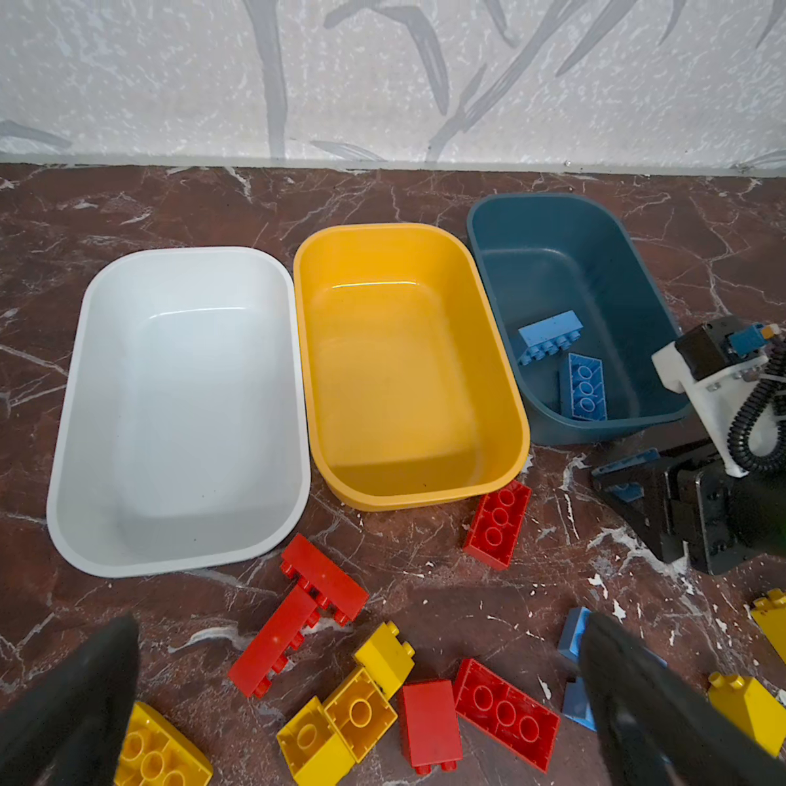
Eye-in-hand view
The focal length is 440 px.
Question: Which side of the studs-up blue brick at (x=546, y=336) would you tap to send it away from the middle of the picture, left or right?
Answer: left

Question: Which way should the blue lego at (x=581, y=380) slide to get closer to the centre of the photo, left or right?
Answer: left

